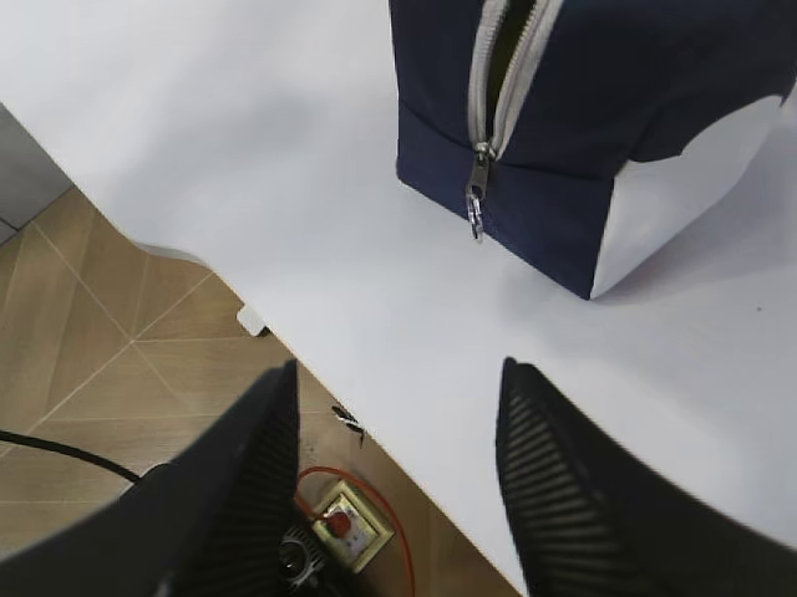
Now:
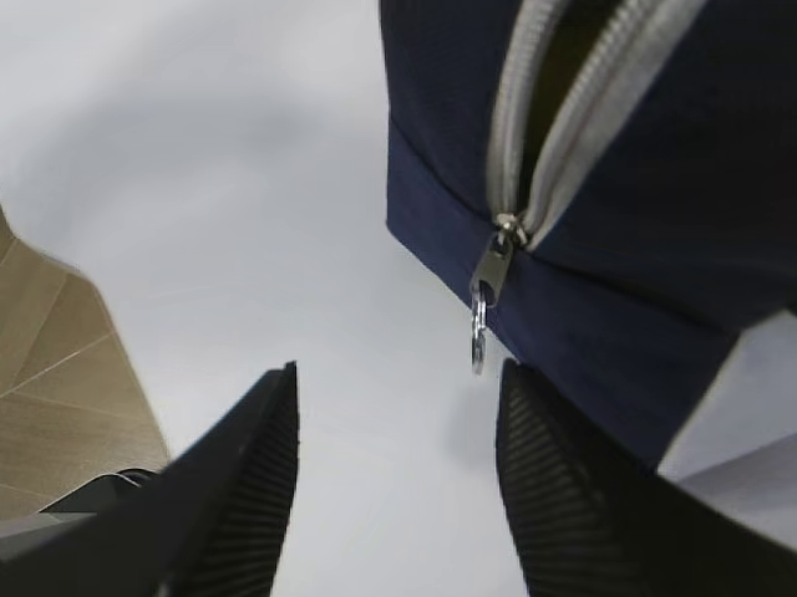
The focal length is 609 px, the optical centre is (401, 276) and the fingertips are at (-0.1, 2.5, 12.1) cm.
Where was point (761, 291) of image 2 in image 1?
[615, 149]
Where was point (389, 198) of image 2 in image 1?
[399, 156]
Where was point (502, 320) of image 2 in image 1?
[489, 212]
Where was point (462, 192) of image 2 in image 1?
[455, 136]
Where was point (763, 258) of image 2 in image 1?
[611, 129]
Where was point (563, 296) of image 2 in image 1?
[522, 184]
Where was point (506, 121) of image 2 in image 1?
[478, 83]
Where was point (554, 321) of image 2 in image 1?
[521, 201]
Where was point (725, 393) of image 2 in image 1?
[615, 223]
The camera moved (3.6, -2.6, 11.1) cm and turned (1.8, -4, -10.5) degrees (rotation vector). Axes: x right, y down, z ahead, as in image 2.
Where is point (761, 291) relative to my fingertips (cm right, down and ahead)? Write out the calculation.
Match in image 1: (615, 149)
Lens distortion: small
Without the rotation = (615, 149) rotated by (-1.8, 4, 10.5) degrees = (681, 211)
Disparity in x = 681 - 761 = -80 px
Pixels from centre = 681 - 401 = 280 px
Depth = (focal length × move right - pixels from centre × move ahead) / disparity = (609 × 3.6 - 280 × 11.1) / (-80) = (2192.4 - 3108) / (-80) = -915.6 / (-80) = 11.4 cm
Right of the camera = (x - centre x) × depth / focal length = (761 - 401) × 11.4 / 609 = 6.7 cm
Down from the camera = (y - centre y) × depth / focal length = (291 - 276) × 11.4 / 609 = 0.3 cm
Offset = (right, down, depth) - fingertips = (6.7, 0.3, 11.4) - (-0.1, 2.5, 12.1) = (6.8, -2.2, -0.7) cm
Would the fingertips close on that exact spot? no
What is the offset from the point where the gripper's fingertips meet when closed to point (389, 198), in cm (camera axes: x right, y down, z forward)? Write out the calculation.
Match in image 1: (399, 156)
Lens distortion: small
Without the rotation = (399, 156) rotated by (-1.8, 4, 10.5) degrees = (461, 181)
Disparity in x = 461 - 389 = 72 px
Pixels from centre = 461 - 401 = 60 px
Depth = (focal length × move right - pixels from centre × move ahead) / disparity = (609 × 3.6 - 60 × 11.1) / 72 = (2192.4 - 666) / 72 = 1526.4 / 72 = 21.2 cm
Right of the camera = (x - centre x) × depth / focal length = (389 - 401) × 21.2 / 609 = -0.4 cm
Down from the camera = (y - centre y) × depth / focal length = (198 - 276) × 21.2 / 609 = -2.7 cm
Offset = (right, down, depth) - fingertips = (-0.4, -2.7, 21.2) - (-0.1, 2.5, 12.1) = (-0.3, -5.2, 9.1) cm
Would the fingertips close on that exact spot? no
